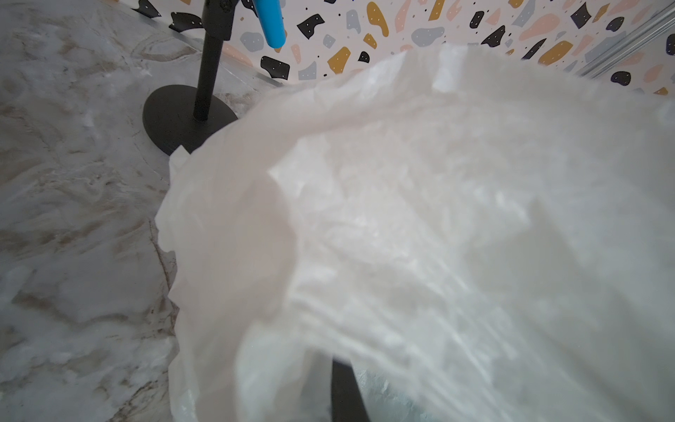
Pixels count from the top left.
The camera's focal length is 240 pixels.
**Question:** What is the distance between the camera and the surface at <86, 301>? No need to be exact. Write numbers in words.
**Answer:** Eight inches

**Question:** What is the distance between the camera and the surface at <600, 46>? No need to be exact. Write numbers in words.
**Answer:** Twenty-one inches

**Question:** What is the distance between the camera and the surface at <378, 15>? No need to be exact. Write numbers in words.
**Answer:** Sixteen inches

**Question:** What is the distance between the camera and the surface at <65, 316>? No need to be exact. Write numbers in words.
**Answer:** Seven inches

